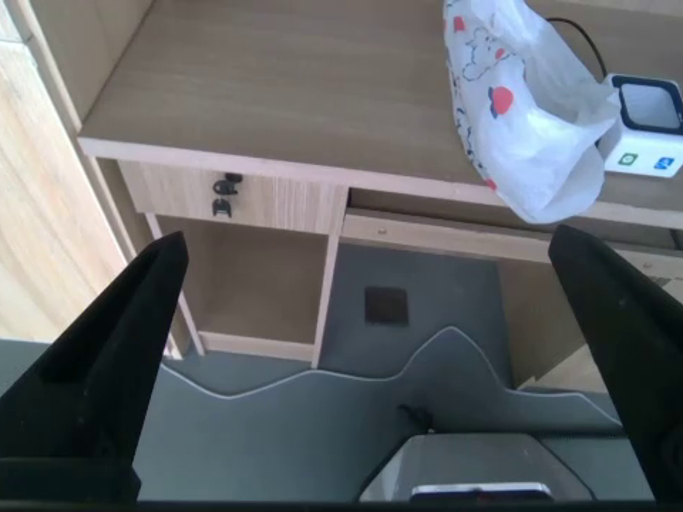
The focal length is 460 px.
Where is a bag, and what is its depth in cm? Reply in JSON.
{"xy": [537, 111], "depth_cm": 40.8}
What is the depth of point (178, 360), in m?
1.072
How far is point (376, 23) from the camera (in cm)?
68.9
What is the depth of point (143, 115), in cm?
53.1
